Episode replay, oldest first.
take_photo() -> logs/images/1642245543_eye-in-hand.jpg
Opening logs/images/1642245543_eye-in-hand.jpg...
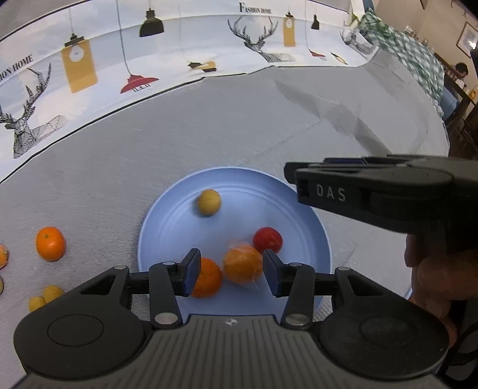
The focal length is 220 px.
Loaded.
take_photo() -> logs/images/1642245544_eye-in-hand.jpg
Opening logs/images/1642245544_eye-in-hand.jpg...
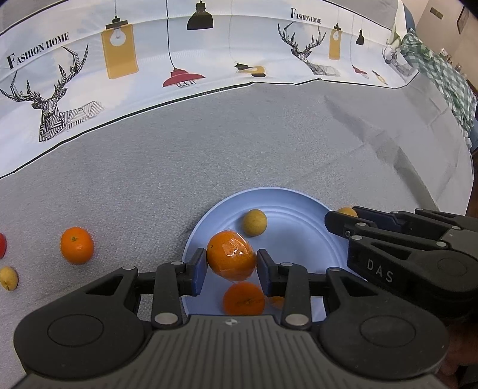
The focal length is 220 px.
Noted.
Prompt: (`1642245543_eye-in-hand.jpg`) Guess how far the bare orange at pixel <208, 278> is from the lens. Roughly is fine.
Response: 7 inches

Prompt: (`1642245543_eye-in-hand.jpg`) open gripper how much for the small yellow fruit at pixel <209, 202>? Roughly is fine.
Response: 1 inch

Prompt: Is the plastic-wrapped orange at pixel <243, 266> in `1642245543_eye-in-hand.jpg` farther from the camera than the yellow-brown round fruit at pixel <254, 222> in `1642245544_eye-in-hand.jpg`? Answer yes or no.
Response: no

